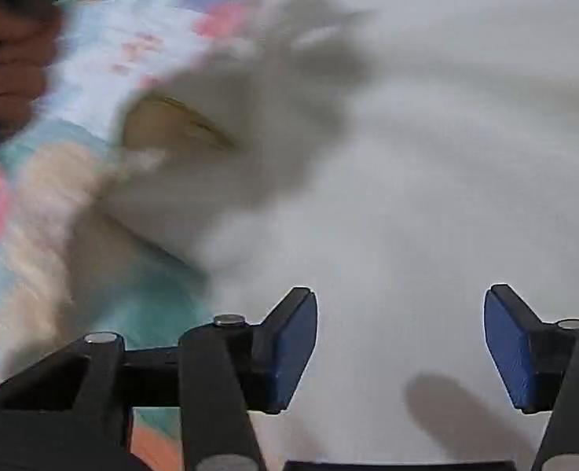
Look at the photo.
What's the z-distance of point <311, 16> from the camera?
Approximately 34.7cm.
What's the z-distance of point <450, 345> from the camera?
Approximately 19.9cm.
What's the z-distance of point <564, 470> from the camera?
Approximately 5.6cm.
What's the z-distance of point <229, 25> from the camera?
Approximately 41.4cm.
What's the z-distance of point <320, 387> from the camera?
Approximately 22.1cm.
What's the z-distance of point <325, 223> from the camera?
Approximately 25.8cm.
